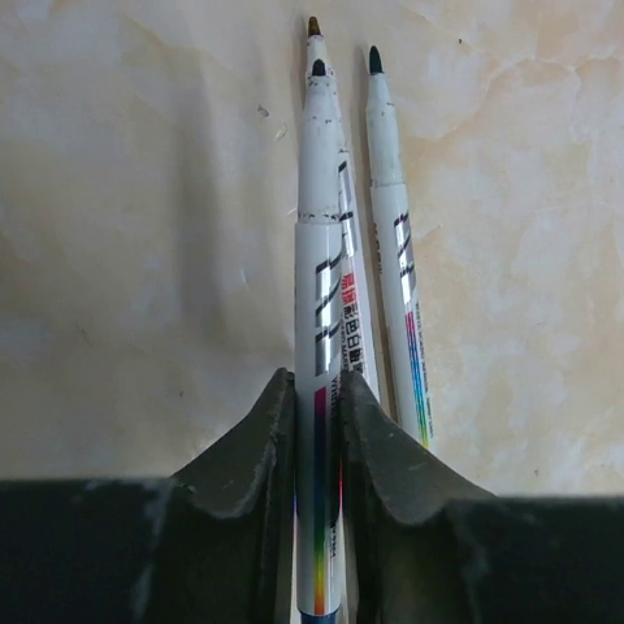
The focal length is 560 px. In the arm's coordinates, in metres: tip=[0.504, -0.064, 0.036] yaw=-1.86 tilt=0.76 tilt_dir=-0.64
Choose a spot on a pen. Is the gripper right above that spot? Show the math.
Pen: at (320, 252)
Going straight down, the gripper lands at: (302, 369)
Error right in the picture: about -0.008 m, ignoring height (the point only appears right of the landing spot because of the viewpoint)
Error up in the picture: about 0.036 m
Picture right, in the arm's axes = (cos(yaw), sin(yaw)) = (cos(-1.86), sin(-1.86)) = (-0.285, -0.958)
Picture up, in the arm's axes = (-sin(yaw), cos(yaw)) = (0.958, -0.285)
Move = error right * picture right + error up * picture up = -0.008 * (-0.285, -0.958) + 0.036 * (0.958, -0.285) = (0.037, -0.003) m
Target = tip + move = (0.504, -0.064) + (0.037, -0.003) = (0.541, -0.067) m
Distance to move = sqrt(0.037^2 + (-0.003)^2) = 0.037 m
Lined up (within 0.02 m)? 0.037 >= 0.02, so no
